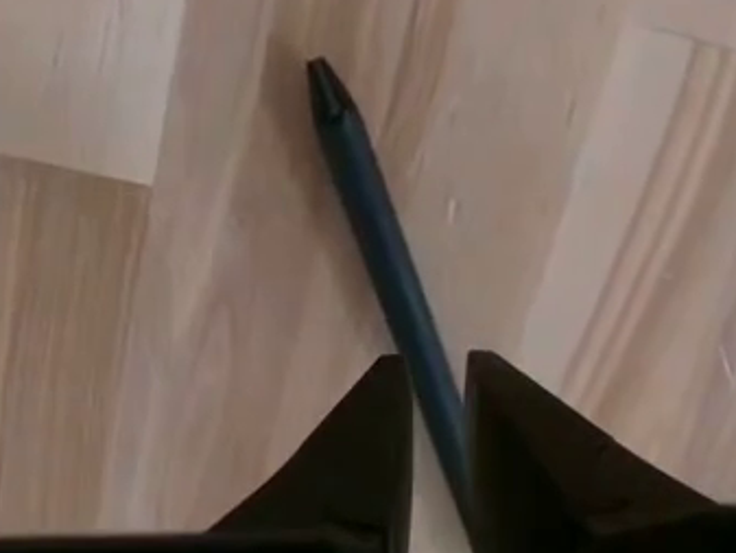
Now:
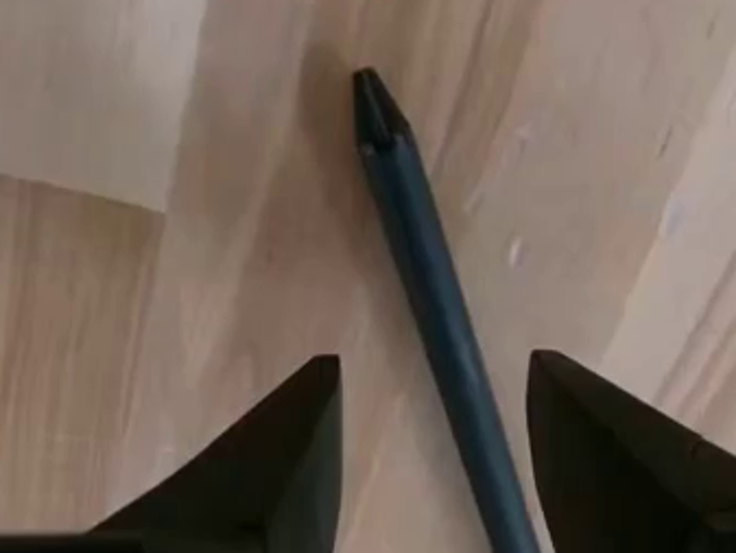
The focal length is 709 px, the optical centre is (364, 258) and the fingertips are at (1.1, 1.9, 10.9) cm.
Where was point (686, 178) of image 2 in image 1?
[591, 142]
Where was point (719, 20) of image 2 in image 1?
[608, 6]
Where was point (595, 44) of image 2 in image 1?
[506, 32]
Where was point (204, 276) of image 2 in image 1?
[186, 241]
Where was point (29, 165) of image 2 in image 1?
[35, 149]
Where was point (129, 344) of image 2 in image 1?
[122, 304]
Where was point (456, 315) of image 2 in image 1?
[407, 276]
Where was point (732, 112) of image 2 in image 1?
[623, 86]
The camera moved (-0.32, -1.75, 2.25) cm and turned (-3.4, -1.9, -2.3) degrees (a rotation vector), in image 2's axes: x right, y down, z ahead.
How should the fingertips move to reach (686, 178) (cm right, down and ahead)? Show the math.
Match in image 1: (591, 142)
Lens distortion: small
With the camera's turn undone = (591, 142) rotated by (3.4, 1.9, 2.3) degrees = (625, 107)
Shift in y = 107 - 178 = -71 px
Pixels from centre = 107 - 258 = -151 px
Depth = (focal length * move down - pixels from centre * move ahead) / shift = (709 * (-1.75) - (-151) * 2.25) / (-71) = (-1240.75 - (-339.75)) / (-71) = -901 / (-71) = 12.7 cm
Right of the camera = (x - centre x) * depth / focal length = (686 - 364) * 12.7 / 709 = 5.8 cm
Down from the camera = (y - centre y) * depth / focal length = (178 - 258) * 12.7 / 709 = -1.4 cm
Offset = (right, down, depth) - fingertips = (5.8, -1.4, 12.7) - (1.1, 1.9, 10.9) = (4.7, -3.3, 1.8) cm
Between the fingers? no
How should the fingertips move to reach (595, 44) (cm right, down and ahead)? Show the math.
Match in image 1: (506, 32)
Lens distortion: small
With the camera's turn undone = (506, 32) rotated by (3.4, 1.9, 2.3) degrees = (544, -11)
Shift in y = -11 - 44 = -55 px
Pixels from centre = -11 - 258 = -269 px
Depth = (focal length * move down - pixels from centre * move ahead) / shift = (709 * (-1.75) - (-269) * 2.25) / (-55) = (-1240.75 - (-605.25)) / (-55) = -635.5 / (-55) = 11.6 cm
Right of the camera = (x - centre x) * depth / focal length = (595 - 364) * 11.6 / 709 = 3.8 cm
Down from the camera = (y - centre y) * depth / focal length = (44 - 258) * 11.6 / 709 = -3.5 cm
Offset = (right, down, depth) - fingertips = (3.8, -3.5, 11.6) - (1.1, 1.9, 10.9) = (2.7, -5.4, 0.7) cm
Between the fingers? no
